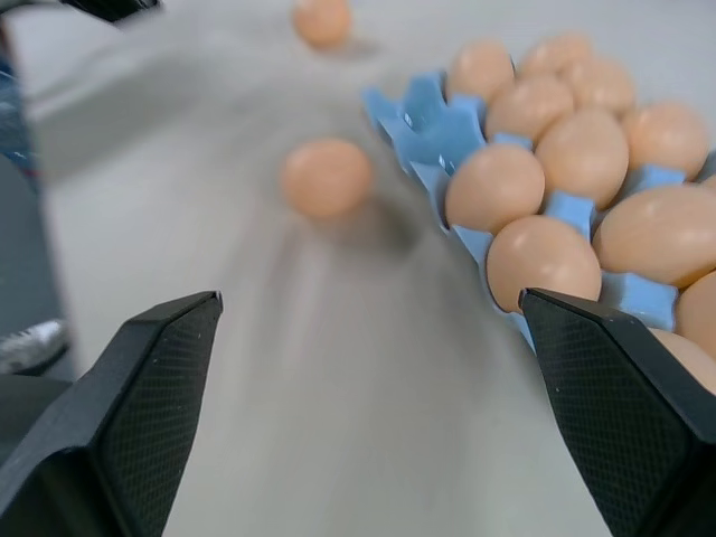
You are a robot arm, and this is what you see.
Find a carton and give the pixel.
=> (x=432, y=123)
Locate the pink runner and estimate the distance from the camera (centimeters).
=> pink runner not visible
